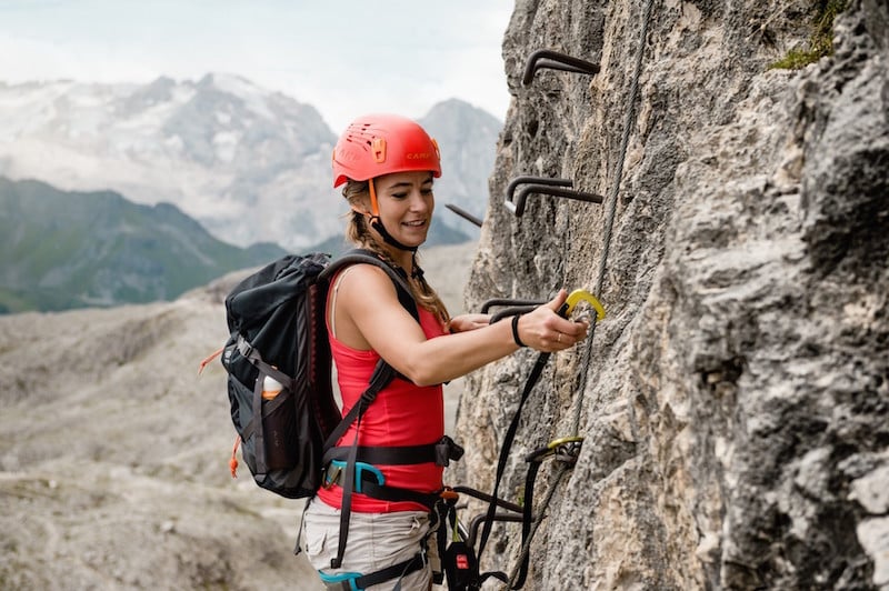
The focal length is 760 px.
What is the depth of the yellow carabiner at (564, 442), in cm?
569.5
